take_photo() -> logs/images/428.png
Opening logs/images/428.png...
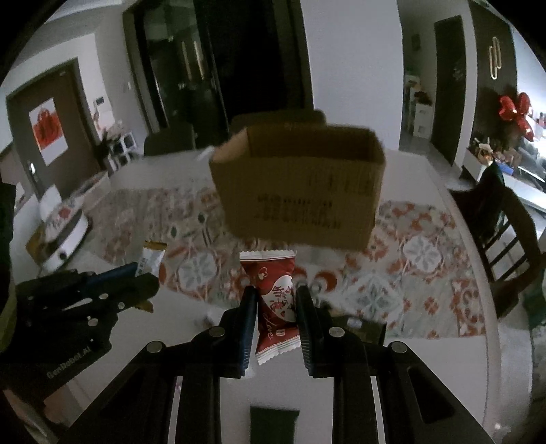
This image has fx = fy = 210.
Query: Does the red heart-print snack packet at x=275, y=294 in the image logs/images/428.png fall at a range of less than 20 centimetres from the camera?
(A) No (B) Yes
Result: B
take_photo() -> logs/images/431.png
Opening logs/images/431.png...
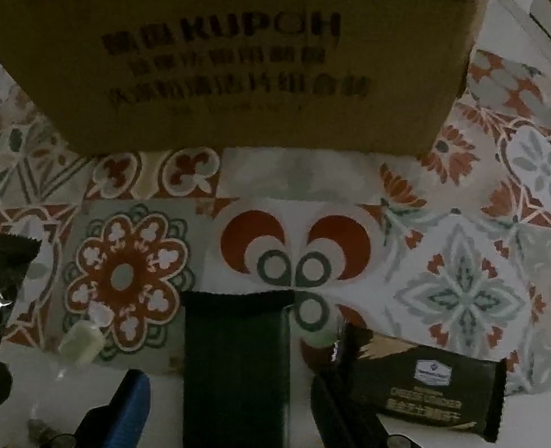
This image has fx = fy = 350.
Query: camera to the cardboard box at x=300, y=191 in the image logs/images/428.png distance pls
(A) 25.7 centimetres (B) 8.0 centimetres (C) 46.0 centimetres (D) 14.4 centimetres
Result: A
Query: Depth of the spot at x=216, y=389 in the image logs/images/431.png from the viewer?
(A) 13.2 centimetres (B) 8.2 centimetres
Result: A
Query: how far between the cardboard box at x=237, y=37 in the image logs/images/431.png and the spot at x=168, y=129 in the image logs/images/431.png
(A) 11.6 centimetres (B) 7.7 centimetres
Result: B
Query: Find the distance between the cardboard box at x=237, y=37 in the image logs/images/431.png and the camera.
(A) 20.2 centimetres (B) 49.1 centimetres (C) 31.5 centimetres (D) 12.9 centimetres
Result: D
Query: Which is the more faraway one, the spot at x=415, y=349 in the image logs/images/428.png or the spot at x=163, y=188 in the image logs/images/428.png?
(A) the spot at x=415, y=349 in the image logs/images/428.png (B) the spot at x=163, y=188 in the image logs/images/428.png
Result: B
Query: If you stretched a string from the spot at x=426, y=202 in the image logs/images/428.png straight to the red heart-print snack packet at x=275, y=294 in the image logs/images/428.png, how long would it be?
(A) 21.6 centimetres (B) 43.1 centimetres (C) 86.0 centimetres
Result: B
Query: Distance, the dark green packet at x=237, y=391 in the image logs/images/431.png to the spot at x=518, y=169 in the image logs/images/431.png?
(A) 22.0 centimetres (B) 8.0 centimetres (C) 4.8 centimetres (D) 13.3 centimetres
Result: A
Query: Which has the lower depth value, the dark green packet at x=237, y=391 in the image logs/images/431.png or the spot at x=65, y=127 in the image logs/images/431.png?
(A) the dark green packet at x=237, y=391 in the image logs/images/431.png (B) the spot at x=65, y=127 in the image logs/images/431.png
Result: A
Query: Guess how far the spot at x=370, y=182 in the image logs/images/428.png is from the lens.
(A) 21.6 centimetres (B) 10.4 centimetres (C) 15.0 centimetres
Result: A
